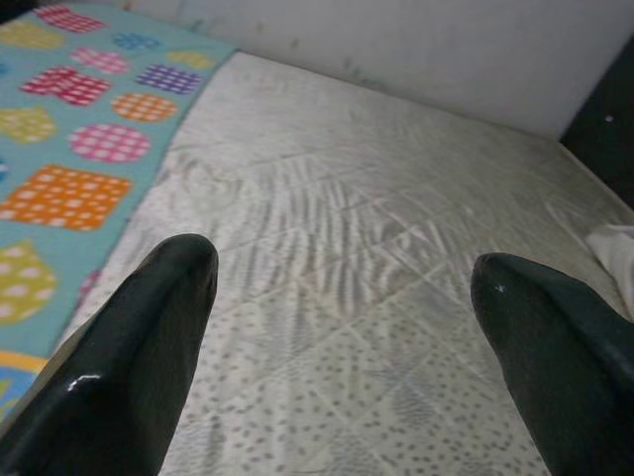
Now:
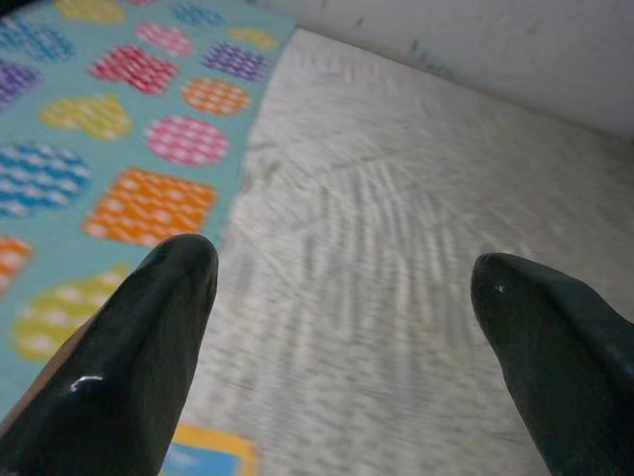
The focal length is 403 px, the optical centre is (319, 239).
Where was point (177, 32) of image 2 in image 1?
[114, 55]
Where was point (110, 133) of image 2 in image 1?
[33, 137]
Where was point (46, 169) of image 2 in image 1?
out of view
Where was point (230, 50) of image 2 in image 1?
[164, 69]
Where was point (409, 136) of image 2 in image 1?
[332, 137]
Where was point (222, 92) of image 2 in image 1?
[150, 104]
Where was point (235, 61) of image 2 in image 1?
[167, 79]
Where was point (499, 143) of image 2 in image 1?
[423, 142]
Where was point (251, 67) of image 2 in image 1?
[183, 83]
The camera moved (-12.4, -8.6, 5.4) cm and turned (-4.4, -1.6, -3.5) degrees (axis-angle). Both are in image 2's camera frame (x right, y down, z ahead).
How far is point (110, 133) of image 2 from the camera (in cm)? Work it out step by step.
Match in image 1: (33, 137)
Lens distortion: small
With the camera's turn undone = (33, 137) rotated by (4.4, 1.6, 3.5) degrees = (51, 88)
Shift in x = 51 − 110 = -59 px
Pixels from centre = 51 − 319 = -268 px
Depth = (focal length × move right − pixels from centre × move ahead) / shift = (403 × (-12.4) − (-268) × 5.4) / (-59) = (-4997.2 − (-1447.2)) / (-59) = -3550 / (-59) = 60.2 cm
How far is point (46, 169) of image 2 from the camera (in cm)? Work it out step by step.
Match in image 1: out of view, so can't triangulate
Depth by eye ≈ 51.0 cm
